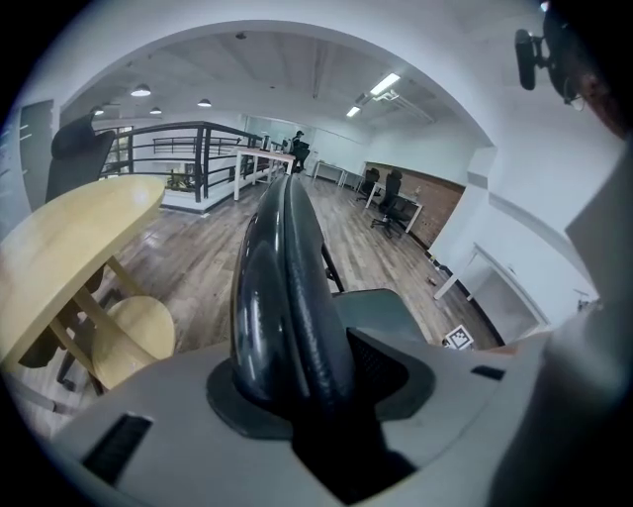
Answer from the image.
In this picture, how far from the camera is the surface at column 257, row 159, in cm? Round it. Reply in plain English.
The z-distance from the camera to the surface at column 257, row 159 is 283 centimetres.
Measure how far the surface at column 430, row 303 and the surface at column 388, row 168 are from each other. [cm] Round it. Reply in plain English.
From the surface at column 430, row 303 to the surface at column 388, row 168 it is 474 centimetres.
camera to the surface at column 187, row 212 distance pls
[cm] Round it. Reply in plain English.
The surface at column 187, row 212 is at a depth of 154 centimetres.
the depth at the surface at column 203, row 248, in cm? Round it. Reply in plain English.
The surface at column 203, row 248 appears at a camera distance of 118 centimetres.
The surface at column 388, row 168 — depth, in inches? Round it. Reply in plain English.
From the viewpoint of this photo, the surface at column 388, row 168 is 174 inches away.
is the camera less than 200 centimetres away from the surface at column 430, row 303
Yes.
